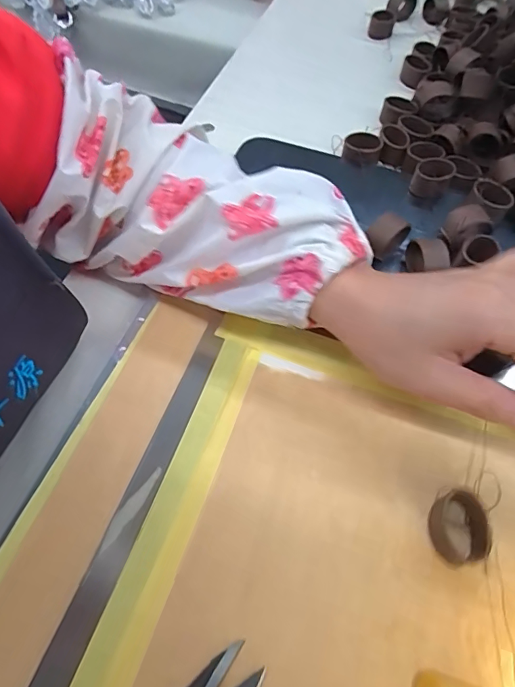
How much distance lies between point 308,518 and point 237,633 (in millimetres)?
58

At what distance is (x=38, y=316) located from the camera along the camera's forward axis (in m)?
0.22

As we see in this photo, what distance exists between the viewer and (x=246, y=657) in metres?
0.19

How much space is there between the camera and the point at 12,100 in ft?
0.66

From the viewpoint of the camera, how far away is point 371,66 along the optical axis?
0.48 meters

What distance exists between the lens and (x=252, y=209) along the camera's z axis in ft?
0.72

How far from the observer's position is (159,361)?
0.26 m

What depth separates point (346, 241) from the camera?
0.22 metres

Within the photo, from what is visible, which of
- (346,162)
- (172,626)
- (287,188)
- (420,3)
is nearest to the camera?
(172,626)

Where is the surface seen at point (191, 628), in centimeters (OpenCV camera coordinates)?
(-2.9, 12.6, 19.5)

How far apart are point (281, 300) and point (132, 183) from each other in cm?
11.2

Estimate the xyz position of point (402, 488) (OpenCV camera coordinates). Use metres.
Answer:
(0.075, 0.075, 0.224)

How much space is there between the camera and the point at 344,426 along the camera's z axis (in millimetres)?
241

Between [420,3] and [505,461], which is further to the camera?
[420,3]

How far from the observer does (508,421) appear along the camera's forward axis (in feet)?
0.65

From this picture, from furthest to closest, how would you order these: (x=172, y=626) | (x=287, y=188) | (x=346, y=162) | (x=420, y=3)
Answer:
(x=420, y=3) → (x=346, y=162) → (x=287, y=188) → (x=172, y=626)

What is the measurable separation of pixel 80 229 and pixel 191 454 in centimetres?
14.5

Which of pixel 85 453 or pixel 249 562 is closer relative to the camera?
pixel 249 562

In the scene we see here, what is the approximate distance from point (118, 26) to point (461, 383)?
24.94 inches

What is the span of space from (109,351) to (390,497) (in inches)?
7.15

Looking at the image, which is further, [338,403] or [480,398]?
[338,403]

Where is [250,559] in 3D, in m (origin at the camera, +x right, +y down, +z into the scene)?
(-0.003, 0.103, 0.208)

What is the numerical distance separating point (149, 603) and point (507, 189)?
34.9 centimetres
